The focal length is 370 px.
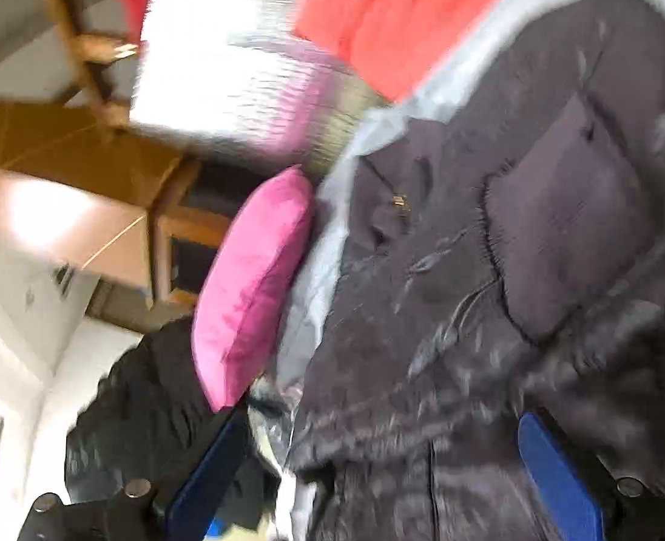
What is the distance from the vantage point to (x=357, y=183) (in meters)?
0.445

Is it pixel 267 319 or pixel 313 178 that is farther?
pixel 313 178

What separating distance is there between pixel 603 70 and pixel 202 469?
0.232 m

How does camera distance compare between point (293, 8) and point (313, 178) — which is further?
point (313, 178)

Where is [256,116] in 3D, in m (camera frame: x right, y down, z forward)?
(-0.193, -0.378, 0.852)

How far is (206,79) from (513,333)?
0.861 metres

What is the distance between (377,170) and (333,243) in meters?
0.114

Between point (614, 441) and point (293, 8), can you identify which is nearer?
point (614, 441)

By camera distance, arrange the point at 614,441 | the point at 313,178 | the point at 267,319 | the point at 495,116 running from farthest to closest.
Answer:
the point at 313,178 > the point at 267,319 > the point at 495,116 > the point at 614,441

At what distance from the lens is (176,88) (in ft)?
2.548

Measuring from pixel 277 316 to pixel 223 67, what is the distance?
581 mm

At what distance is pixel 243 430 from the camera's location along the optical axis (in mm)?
106

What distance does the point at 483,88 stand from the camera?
0.899ft

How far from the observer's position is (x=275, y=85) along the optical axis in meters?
0.785

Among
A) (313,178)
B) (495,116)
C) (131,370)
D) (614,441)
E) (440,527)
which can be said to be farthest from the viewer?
(313,178)

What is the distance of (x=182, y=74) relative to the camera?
748 millimetres

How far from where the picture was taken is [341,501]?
1.053 feet

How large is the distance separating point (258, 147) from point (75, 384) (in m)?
3.961

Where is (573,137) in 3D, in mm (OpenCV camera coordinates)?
(115, -69, 148)

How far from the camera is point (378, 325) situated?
0.351 meters

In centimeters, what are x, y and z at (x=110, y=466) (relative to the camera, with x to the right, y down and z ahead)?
(-49.9, 40.0, 62.5)

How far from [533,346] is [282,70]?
31.36 inches

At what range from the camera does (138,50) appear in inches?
27.52
